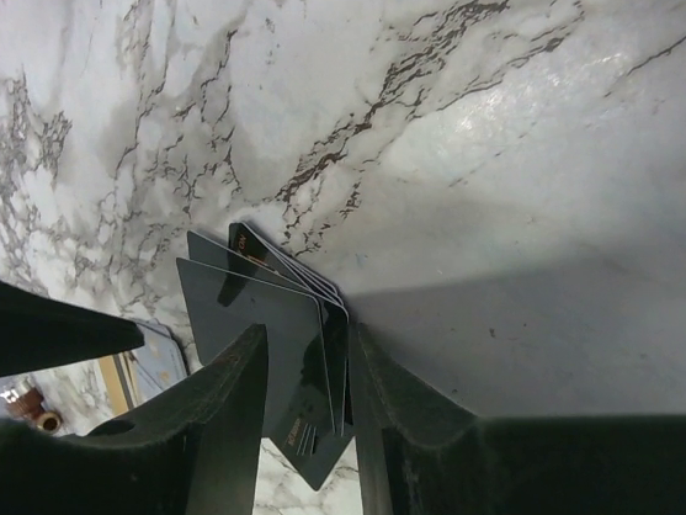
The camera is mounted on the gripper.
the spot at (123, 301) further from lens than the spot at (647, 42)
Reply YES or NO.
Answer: YES.
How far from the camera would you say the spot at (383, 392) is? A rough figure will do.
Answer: Approx. 9 centimeters.
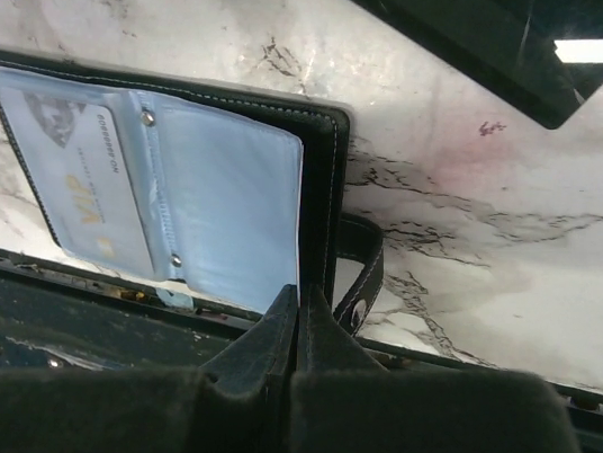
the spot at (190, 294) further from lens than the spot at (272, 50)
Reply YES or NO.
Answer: YES.
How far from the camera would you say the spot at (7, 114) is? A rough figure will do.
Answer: Approx. 20 centimeters.
